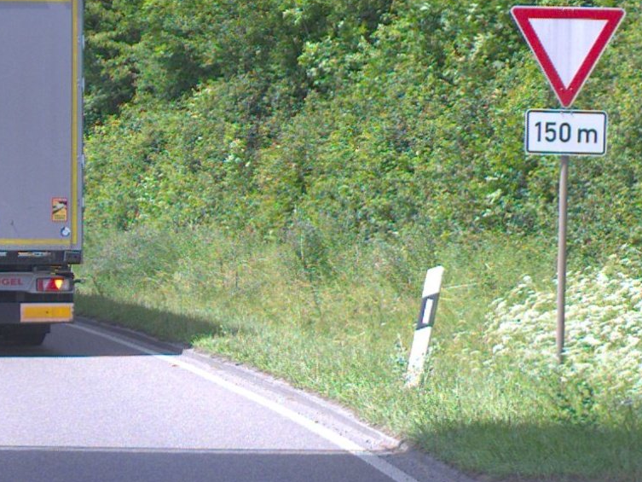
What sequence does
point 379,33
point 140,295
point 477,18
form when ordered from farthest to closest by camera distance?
point 379,33
point 140,295
point 477,18

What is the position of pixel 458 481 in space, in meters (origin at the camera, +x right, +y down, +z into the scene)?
(0.78, 1.35, 16.57)

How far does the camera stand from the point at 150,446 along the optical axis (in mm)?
19109

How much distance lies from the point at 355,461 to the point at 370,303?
15801 mm

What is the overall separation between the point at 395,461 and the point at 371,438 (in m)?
1.76

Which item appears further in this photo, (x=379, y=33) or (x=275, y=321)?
(x=379, y=33)

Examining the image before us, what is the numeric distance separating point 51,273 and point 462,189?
765 centimetres

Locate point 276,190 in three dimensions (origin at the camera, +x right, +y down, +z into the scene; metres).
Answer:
(-0.73, -0.82, 48.00)

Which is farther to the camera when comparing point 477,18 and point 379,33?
point 379,33

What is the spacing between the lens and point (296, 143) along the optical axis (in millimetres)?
45240

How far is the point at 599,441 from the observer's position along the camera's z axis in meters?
16.5

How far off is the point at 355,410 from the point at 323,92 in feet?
98.0

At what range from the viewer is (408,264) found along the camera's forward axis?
32.6 meters

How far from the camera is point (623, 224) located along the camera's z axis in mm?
28679

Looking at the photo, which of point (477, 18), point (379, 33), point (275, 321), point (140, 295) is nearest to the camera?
point (275, 321)

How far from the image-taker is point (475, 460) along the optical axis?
16.5m

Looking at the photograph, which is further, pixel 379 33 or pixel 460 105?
pixel 379 33

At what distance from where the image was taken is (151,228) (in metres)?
56.7

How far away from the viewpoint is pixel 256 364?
92.1 ft

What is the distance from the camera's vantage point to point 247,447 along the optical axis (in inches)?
750

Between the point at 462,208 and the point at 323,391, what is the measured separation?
37.5 ft

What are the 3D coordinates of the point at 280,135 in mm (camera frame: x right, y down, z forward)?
(-706, -1799, 50031)

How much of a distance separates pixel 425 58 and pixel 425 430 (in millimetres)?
23669
